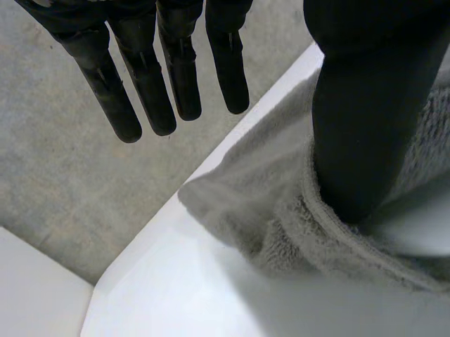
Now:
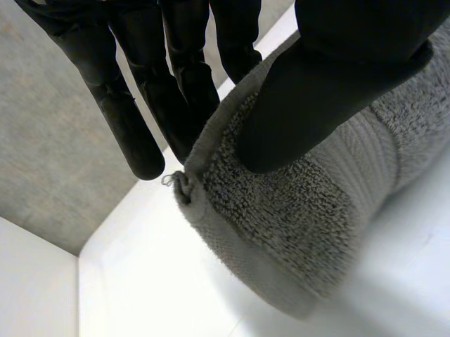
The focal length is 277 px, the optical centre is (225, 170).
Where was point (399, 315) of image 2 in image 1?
out of view
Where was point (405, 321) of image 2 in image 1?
out of view
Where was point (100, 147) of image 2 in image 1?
[126, 162]
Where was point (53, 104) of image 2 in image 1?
[78, 115]
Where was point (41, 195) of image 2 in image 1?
[61, 214]
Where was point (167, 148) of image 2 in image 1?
[201, 166]
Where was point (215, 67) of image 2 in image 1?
[259, 73]
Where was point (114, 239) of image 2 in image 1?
[127, 272]
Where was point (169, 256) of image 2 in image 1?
[173, 313]
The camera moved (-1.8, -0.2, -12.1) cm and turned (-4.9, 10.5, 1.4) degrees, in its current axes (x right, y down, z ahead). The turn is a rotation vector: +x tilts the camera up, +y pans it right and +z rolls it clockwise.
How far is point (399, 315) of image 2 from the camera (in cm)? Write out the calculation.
In image 1: out of view, so can't triangulate
Estimated depth ≈ 18.0 cm
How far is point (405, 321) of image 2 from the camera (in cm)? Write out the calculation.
In image 1: out of view, so can't triangulate
Estimated depth ≈ 17.6 cm
